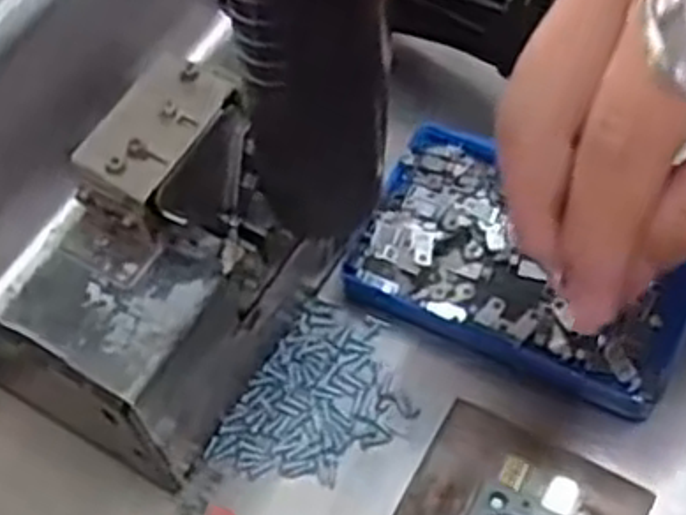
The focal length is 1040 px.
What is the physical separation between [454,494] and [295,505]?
56 millimetres

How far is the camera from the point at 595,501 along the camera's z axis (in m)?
0.30

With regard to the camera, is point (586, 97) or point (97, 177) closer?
point (586, 97)

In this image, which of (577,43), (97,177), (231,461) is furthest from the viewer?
(231,461)

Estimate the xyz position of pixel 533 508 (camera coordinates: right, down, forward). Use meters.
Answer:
(0.054, 0.071, 0.296)

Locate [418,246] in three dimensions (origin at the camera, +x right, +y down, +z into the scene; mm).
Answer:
(26, -4, 370)

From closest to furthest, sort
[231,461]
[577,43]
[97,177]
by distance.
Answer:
1. [577,43]
2. [97,177]
3. [231,461]

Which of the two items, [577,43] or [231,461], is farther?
[231,461]

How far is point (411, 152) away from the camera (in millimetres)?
383

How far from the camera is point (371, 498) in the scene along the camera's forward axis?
0.33 m

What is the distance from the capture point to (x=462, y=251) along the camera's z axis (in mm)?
372

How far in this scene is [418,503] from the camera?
30.8cm

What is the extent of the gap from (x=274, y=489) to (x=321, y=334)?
56 millimetres

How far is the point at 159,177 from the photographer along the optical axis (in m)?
0.27

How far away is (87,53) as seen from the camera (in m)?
0.31

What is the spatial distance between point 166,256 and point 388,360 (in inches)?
3.86

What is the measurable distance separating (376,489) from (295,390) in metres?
0.04

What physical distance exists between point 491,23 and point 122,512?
0.717 ft

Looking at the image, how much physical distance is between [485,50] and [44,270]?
18.1 cm

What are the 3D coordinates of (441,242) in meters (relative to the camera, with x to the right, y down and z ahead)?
(0.035, -0.005, 0.372)

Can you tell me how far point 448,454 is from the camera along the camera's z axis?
314 mm

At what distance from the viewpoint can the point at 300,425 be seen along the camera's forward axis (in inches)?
13.67

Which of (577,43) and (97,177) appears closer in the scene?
(577,43)
